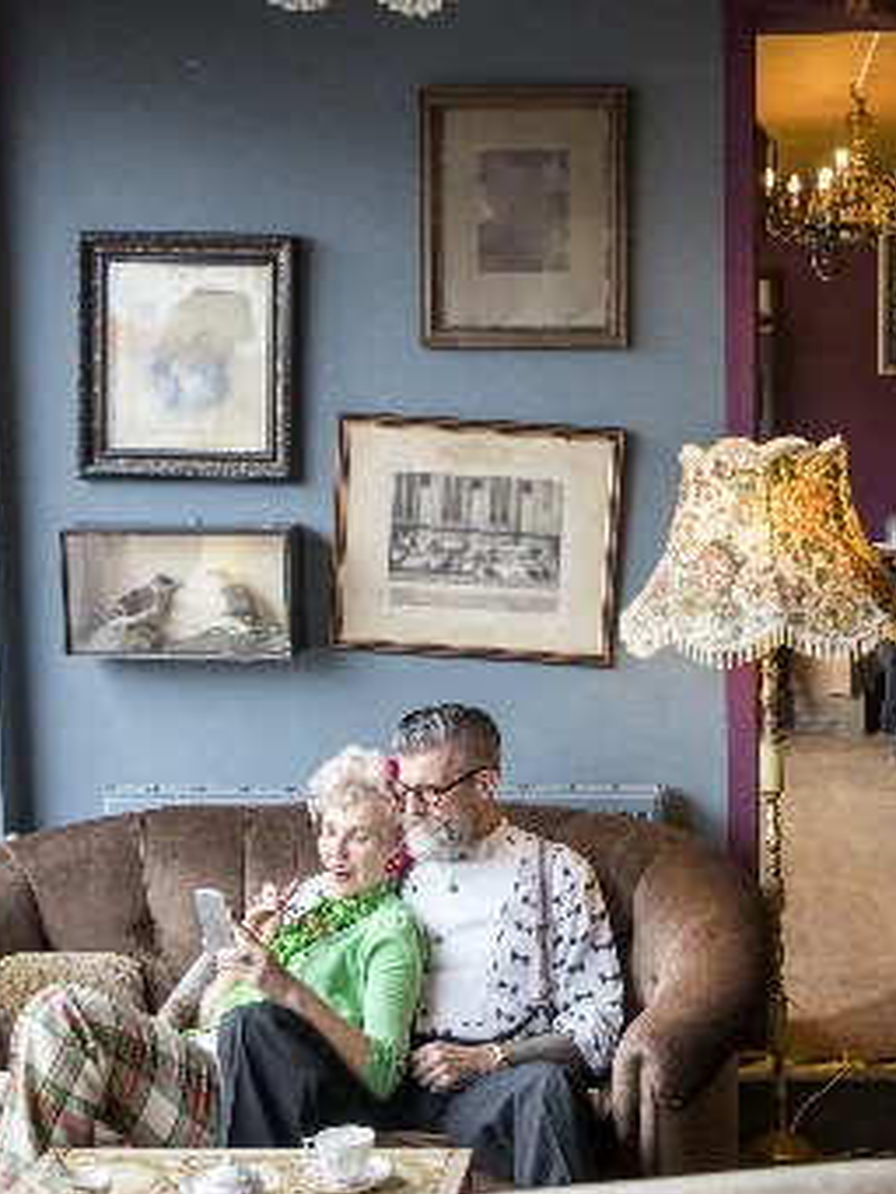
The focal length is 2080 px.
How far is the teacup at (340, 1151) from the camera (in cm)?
293.8
